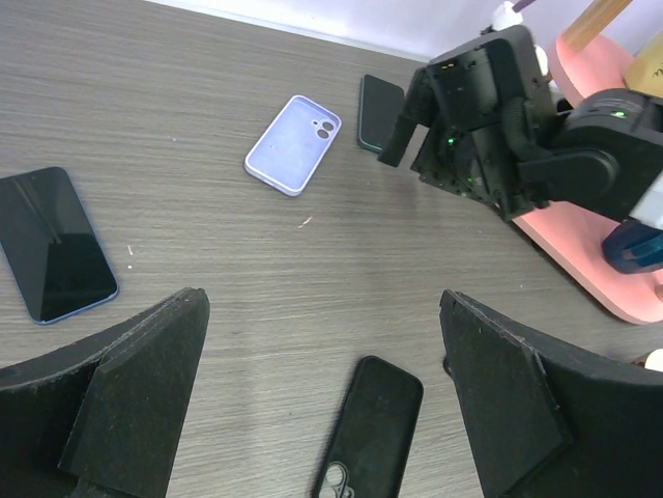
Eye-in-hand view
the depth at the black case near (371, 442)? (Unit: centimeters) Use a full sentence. The z-distance from the camera to the black case near (371, 442) is 38.7 centimeters.
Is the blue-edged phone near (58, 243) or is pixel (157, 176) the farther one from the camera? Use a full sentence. Between the blue-edged phone near (58, 243) and pixel (157, 176), the greater distance from the camera belongs to pixel (157, 176).
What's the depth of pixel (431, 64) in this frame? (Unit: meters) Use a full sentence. Looking through the camera, pixel (431, 64) is about 0.292 meters away.
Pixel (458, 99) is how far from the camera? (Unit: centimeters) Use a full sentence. Measured from the camera, pixel (458, 99) is 29.1 centimeters away.
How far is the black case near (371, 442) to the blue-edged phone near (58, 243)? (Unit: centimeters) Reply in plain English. Straight-line distance, the black case near (371, 442) to the blue-edged phone near (58, 243): 34.3 centimeters.
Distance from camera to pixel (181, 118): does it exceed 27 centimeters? yes
